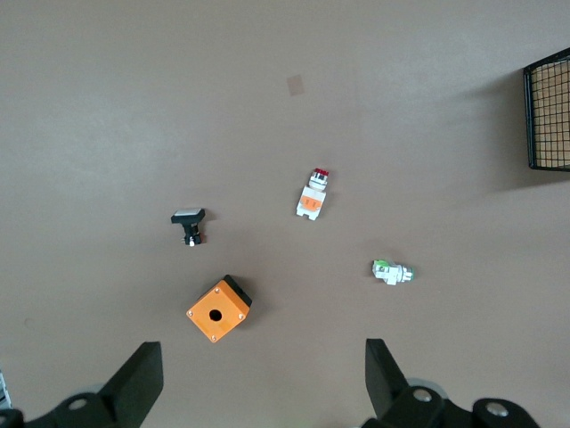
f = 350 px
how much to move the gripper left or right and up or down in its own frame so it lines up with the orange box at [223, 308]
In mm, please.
left: 97 millimetres; down: 122 millimetres

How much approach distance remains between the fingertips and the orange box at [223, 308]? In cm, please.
39.7 centimetres

